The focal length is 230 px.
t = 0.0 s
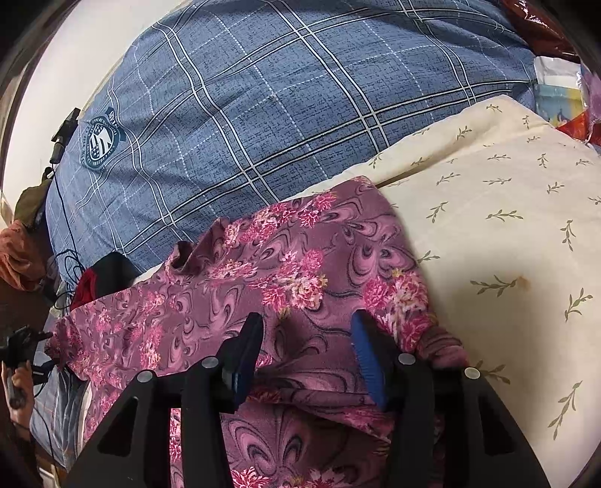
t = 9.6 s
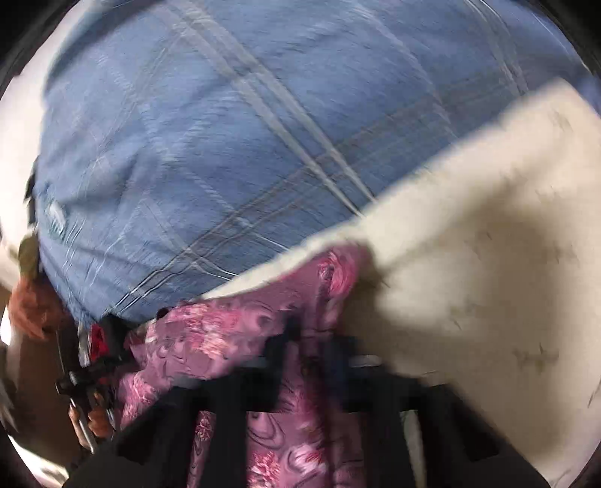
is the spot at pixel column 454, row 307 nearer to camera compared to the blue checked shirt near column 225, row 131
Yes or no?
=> yes
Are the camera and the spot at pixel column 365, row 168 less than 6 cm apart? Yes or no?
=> no
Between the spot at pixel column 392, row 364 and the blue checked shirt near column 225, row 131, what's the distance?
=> about 16.2 cm
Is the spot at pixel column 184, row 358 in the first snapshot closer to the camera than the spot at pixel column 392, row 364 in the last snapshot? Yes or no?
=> no
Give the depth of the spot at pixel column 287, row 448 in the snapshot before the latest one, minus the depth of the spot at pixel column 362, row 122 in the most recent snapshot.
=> -3.6 cm
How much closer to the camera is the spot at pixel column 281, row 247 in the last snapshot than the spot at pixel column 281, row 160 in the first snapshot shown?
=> 7.4 cm
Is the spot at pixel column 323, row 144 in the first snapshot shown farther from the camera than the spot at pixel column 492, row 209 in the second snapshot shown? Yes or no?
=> yes
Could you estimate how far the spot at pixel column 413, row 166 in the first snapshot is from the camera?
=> about 20.3 cm
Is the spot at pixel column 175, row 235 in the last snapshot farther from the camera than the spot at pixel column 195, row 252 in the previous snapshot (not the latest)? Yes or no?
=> no
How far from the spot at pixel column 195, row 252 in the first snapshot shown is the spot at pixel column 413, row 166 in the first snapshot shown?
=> about 26.0 cm
